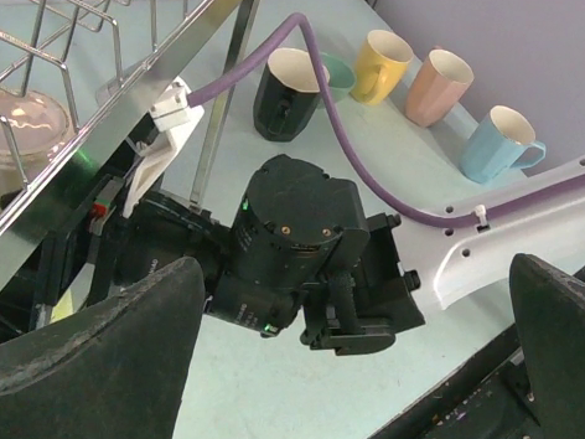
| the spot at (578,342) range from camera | 3.8 inches |
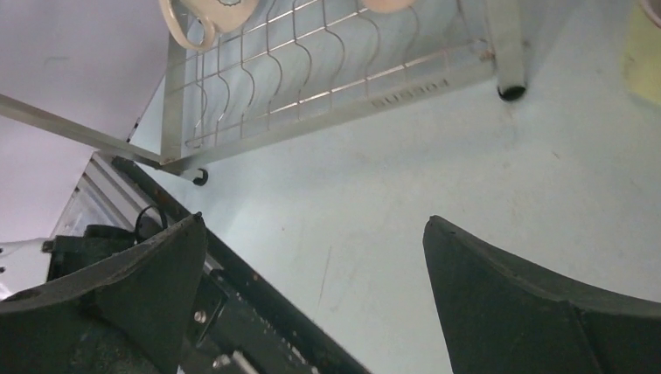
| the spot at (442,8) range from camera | 13.5 inches |
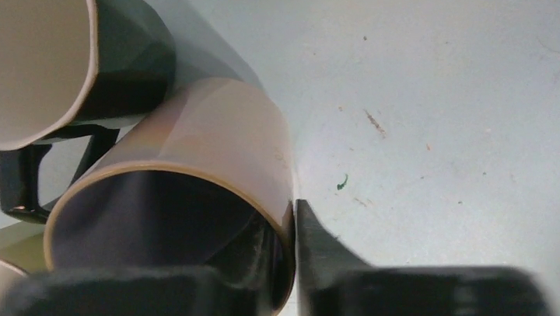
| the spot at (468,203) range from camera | 8.9 inches |
